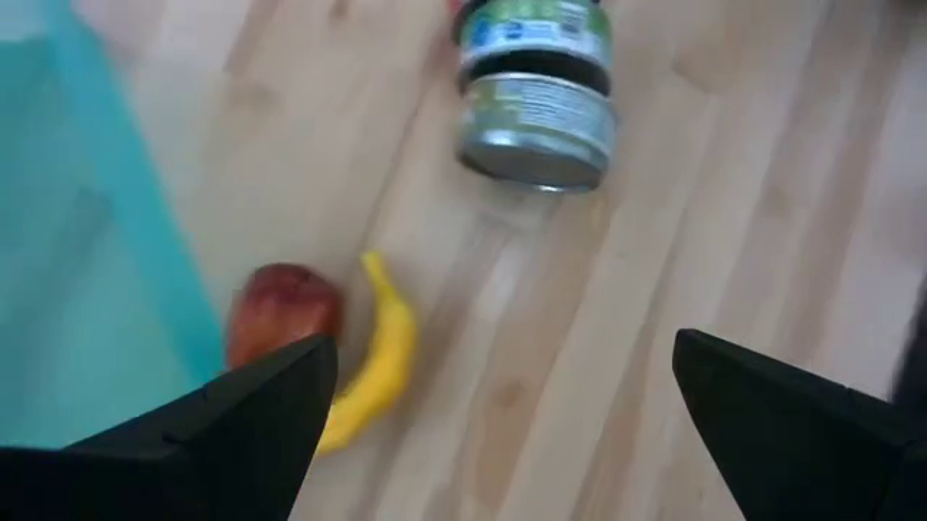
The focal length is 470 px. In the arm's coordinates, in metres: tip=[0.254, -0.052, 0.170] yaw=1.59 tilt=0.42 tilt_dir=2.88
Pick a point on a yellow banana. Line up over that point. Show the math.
Yellow banana: at (374, 390)
Going straight down, the gripper lands at: (450, 310)
Error right in the picture: about -0.043 m
Error up in the picture: about -0.040 m
Picture right, in the arm's axes = (cos(yaw), sin(yaw)) = (cos(1.59), sin(1.59)) = (-0.019, 1.000)
Picture up, in the arm's axes = (-sin(yaw), cos(yaw)) = (-1.000, -0.019)
Move = error right * picture right + error up * picture up = -0.043 * (-0.019, 1.000) + (-0.040) * (-1.000, -0.019) = (0.041, -0.042) m
Target = tip + move = (0.254, -0.052) + (0.041, -0.042) = (0.295, -0.094) m
Length of the move = sqrt(0.041^2 + (-0.042)^2) = 0.059 m
Already lined up (within 0.02 m)? 0.059 >= 0.02, so no
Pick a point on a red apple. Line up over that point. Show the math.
Red apple: at (287, 304)
Going straight down, the gripper lands at: (450, 310)
Error right in the picture: about -0.084 m
Error up in the picture: about 0.007 m
Picture right, in the arm's axes = (cos(yaw), sin(yaw)) = (cos(1.59), sin(1.59)) = (-0.019, 1.000)
Picture up, in the arm's axes = (-sin(yaw), cos(yaw)) = (-1.000, -0.019)
Move = error right * picture right + error up * picture up = -0.084 * (-0.019, 1.000) + 0.007 * (-1.000, -0.019) = (-0.005, -0.084) m
Target = tip + move = (0.254, -0.052) + (-0.005, -0.084) = (0.249, -0.136) m
Length of the move = sqrt((-0.005)^2 + (-0.084)^2) = 0.084 m
Already lined up (within 0.02 m)? 0.084 >= 0.02, so no
